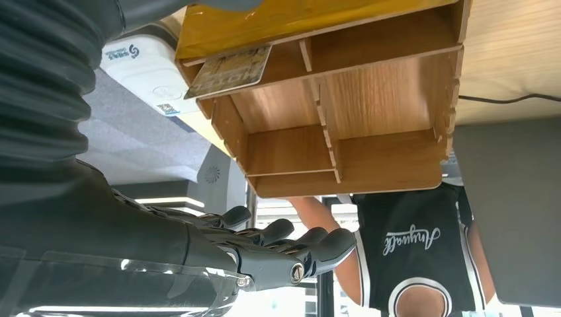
### For this image, determine the depth of the spot at column 124, row 187.
About 381.5 centimetres.

### Relative to the camera, is the spot at column 502, row 261 nearer than the spot at column 475, row 150?
Yes.

### Does the camera see the spot at column 200, row 35 at a greater distance than the spot at column 449, row 195?
No.

